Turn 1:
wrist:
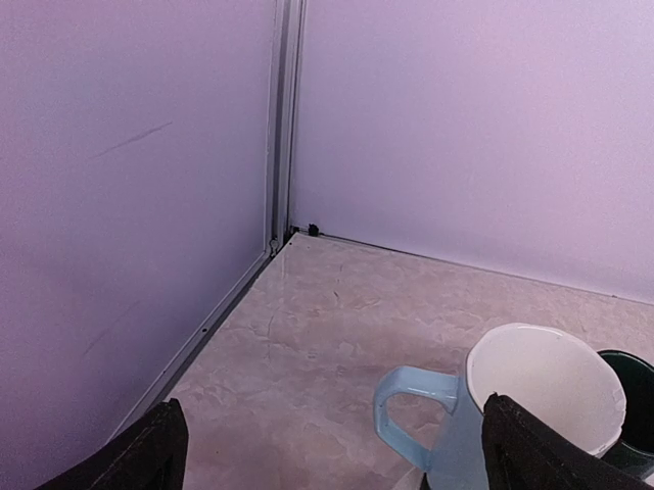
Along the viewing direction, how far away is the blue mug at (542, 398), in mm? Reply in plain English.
Roughly 160 millimeters from the viewpoint.
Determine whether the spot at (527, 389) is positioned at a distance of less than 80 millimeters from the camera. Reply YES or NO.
NO
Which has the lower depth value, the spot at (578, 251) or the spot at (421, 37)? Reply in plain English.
Looks like the spot at (421, 37).
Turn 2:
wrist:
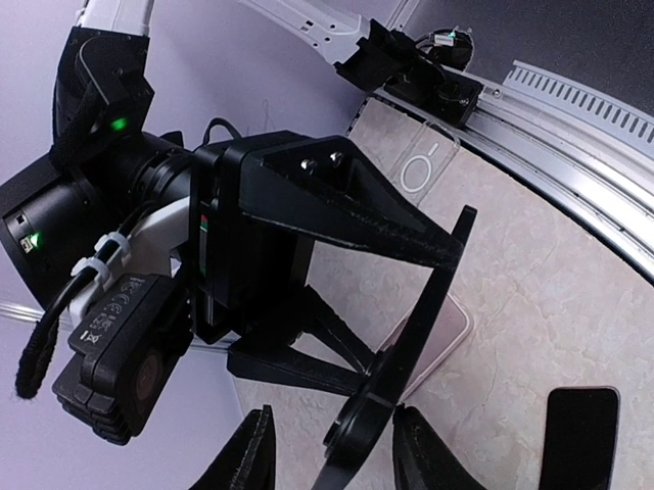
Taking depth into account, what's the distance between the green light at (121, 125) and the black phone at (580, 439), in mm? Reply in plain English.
That's roughly 409 millimeters.
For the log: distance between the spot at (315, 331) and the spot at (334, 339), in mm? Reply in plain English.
Close to 14 millimeters.
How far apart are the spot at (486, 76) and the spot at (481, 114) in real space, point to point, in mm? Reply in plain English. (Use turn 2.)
It comes to 57 millimeters.
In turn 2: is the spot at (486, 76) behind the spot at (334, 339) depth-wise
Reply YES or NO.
YES
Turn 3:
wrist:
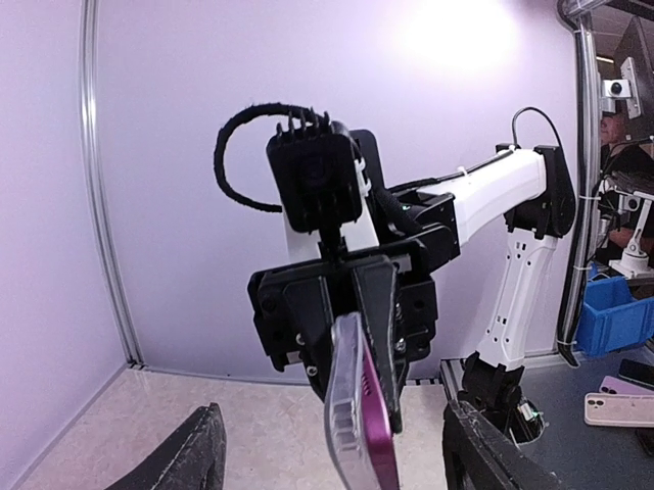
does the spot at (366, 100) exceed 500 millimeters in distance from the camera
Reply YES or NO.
YES
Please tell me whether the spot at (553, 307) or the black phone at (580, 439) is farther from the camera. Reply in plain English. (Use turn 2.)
I'd go with the spot at (553, 307).
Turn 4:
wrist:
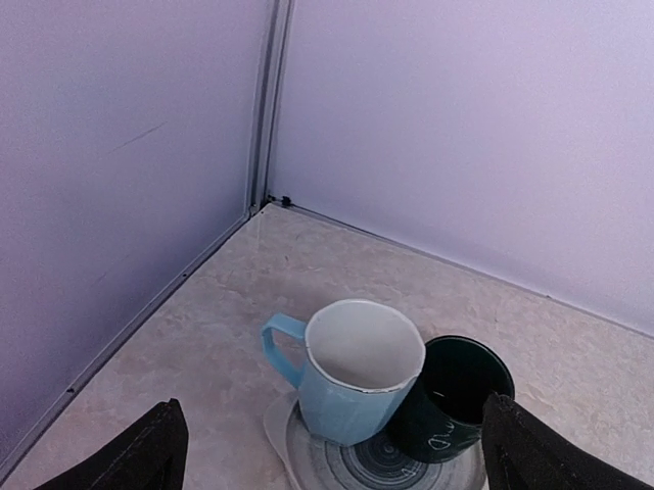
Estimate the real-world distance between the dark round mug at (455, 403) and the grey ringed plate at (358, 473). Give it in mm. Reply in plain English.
Just about 110 millimeters.
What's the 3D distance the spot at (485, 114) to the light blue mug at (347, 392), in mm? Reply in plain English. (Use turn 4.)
Just about 422 millimeters.
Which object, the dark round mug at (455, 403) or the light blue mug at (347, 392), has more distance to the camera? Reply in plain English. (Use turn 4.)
The dark round mug is the farther one.
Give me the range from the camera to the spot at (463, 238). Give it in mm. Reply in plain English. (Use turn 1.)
I'd say 476 millimeters.
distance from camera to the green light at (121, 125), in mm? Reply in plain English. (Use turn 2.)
Close to 162 millimeters.
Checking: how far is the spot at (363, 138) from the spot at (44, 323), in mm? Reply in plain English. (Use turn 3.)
That's roughly 664 millimeters.
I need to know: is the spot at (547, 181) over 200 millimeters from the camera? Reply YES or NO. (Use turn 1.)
YES
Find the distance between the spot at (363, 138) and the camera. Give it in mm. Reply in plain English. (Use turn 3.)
Close to 260 millimeters.
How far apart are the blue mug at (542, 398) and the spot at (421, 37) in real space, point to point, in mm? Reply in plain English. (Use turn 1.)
Around 395 millimeters.
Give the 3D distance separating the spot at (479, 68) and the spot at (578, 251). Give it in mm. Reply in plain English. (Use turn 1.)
It comes to 290 millimeters.
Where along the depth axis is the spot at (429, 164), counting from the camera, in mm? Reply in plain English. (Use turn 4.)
About 519 millimeters.
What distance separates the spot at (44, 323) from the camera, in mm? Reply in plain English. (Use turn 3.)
The spot at (44, 323) sits about 526 millimeters away.
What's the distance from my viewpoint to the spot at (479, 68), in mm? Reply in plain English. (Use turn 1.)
That's 371 millimeters.
